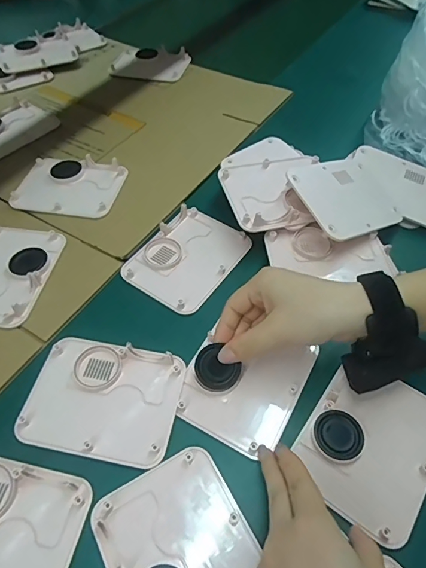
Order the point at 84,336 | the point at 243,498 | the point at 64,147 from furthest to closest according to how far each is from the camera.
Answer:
1. the point at 64,147
2. the point at 84,336
3. the point at 243,498

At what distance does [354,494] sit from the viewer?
0.309 metres

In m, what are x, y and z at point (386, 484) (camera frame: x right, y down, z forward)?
(0.132, 0.153, 0.314)

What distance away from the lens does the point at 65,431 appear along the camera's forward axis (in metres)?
0.333

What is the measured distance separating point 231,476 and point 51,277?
26.4 centimetres

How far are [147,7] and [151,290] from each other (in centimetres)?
93.0

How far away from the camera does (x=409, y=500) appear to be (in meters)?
0.306

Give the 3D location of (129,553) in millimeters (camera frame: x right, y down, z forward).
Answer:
(-57, 185, 282)

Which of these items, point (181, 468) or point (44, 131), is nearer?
point (181, 468)

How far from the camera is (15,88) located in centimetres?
65.4

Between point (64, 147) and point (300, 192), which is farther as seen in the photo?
point (64, 147)

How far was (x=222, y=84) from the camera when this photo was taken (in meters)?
0.661

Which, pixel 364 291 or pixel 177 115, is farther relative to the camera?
pixel 177 115

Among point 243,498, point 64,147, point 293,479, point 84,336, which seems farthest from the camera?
point 64,147

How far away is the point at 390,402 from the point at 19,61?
29.90 inches

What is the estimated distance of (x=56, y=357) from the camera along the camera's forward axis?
372mm

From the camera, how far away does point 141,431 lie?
0.333 m

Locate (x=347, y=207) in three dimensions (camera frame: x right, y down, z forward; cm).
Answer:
(14.2, -8.0, 43.2)

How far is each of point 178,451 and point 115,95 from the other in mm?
557

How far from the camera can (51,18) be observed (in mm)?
998

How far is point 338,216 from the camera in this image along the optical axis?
417 millimetres

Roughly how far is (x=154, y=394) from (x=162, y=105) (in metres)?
0.464

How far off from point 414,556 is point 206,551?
0.145 metres
